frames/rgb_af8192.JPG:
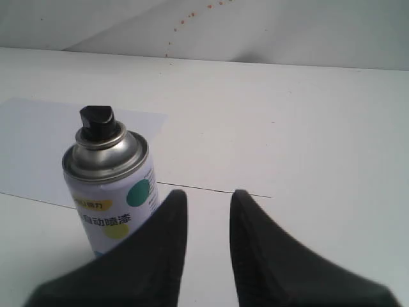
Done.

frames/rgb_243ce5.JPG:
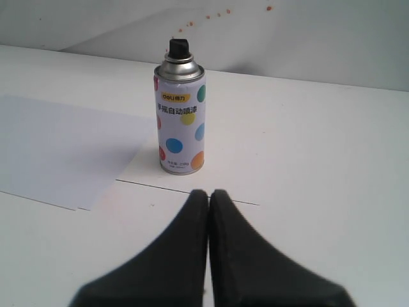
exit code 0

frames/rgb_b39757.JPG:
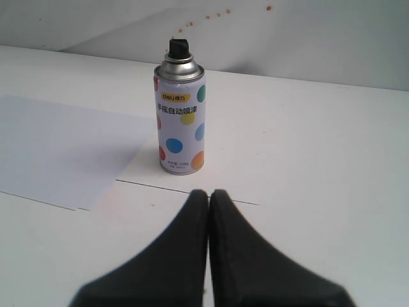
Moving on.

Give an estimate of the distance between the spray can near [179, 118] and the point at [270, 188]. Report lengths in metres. approx. 0.143 m
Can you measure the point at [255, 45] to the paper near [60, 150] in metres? approx. 0.431 m
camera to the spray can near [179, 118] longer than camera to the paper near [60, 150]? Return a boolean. false
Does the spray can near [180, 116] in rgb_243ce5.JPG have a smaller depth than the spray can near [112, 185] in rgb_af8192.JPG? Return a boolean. false
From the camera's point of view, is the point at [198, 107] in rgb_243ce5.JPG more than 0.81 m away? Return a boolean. false
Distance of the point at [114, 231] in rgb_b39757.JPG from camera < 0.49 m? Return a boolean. true
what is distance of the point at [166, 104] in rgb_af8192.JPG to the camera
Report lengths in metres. approx. 0.551 m
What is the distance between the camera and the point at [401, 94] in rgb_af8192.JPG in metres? approx. 0.543 m
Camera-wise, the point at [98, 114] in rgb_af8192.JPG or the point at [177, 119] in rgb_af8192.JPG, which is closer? the point at [98, 114] in rgb_af8192.JPG
